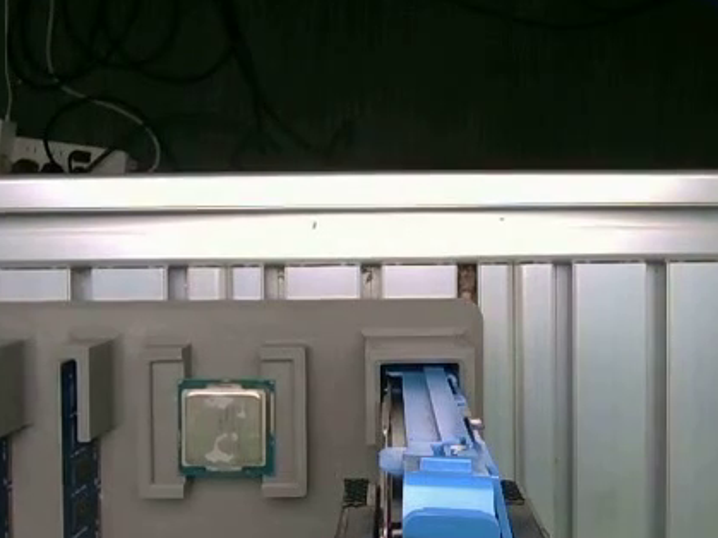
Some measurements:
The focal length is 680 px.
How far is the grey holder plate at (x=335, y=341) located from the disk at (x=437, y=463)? about 5.2 inches
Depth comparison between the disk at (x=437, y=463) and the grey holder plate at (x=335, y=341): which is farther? the grey holder plate
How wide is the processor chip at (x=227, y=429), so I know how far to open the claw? about 1.4 inches
